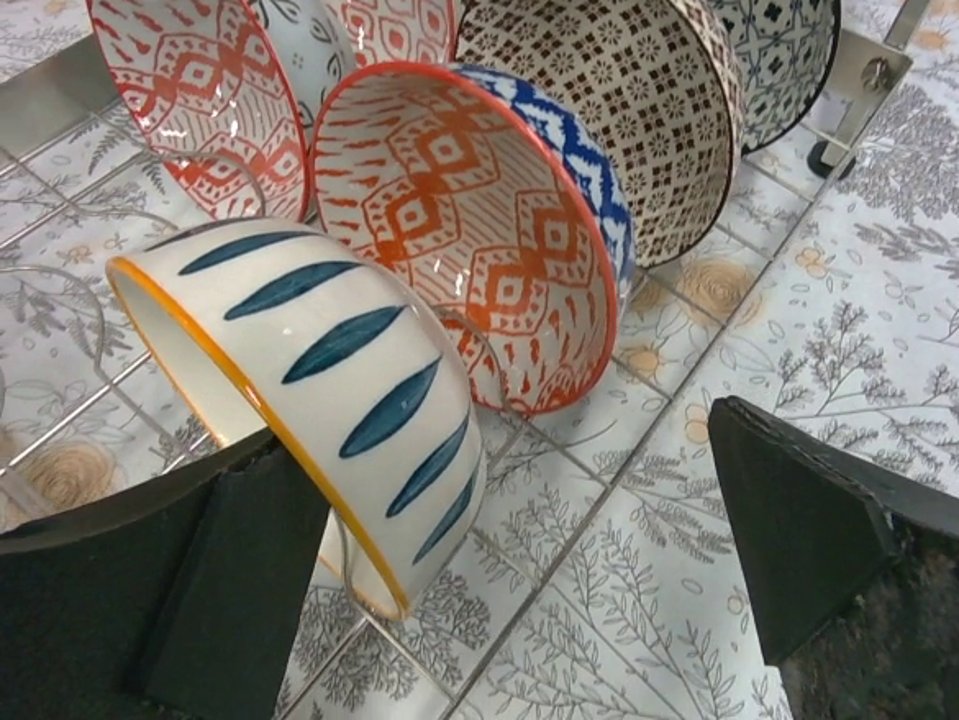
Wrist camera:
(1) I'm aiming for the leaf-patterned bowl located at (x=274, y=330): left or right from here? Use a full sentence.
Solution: With respect to the fingers, the leaf-patterned bowl located at (x=274, y=330) is located on the left.
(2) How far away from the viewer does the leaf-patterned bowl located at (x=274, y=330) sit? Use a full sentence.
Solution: The z-distance from the camera to the leaf-patterned bowl located at (x=274, y=330) is 12.3 centimeters.
